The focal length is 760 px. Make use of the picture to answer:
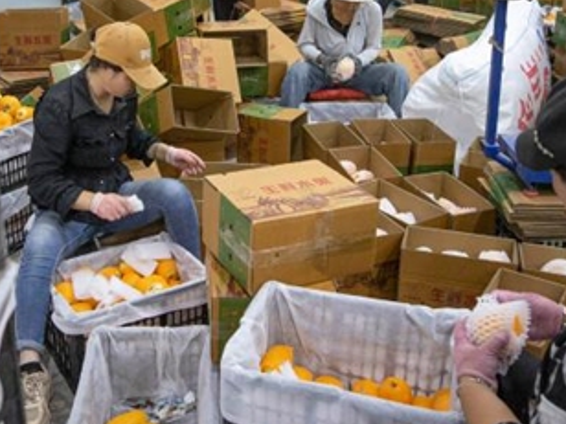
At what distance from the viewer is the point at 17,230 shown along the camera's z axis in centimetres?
325

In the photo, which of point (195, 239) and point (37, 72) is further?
point (37, 72)

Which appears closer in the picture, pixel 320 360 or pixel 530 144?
pixel 530 144

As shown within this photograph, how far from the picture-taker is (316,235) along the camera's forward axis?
217cm

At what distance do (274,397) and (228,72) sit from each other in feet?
9.43

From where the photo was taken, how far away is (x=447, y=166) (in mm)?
3489

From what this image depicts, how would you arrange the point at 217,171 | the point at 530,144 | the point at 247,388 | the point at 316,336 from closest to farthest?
1. the point at 530,144
2. the point at 247,388
3. the point at 316,336
4. the point at 217,171

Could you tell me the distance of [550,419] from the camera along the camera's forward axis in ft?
4.32

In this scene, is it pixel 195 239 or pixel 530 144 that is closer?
pixel 530 144

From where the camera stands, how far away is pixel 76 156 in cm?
272

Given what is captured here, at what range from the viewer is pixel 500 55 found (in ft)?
11.0

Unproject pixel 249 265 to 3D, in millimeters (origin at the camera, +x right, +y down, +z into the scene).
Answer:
(-98, 146, 2108)

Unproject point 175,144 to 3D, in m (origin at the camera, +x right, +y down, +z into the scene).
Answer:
(-0.55, -0.35, 3.79)

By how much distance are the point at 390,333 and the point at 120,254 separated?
1093 millimetres

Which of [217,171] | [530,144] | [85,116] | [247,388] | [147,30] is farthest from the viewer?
[147,30]

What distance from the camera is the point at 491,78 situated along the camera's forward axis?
340 cm

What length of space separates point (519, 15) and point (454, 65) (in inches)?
18.4

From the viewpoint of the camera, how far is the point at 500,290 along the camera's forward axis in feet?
6.70

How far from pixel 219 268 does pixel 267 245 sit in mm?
353

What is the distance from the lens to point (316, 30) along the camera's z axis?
4747 millimetres

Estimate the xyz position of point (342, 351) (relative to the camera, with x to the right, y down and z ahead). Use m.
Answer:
(0.16, 0.38, 2.14)

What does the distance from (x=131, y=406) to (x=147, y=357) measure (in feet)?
0.55

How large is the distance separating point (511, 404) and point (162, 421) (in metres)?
1.03
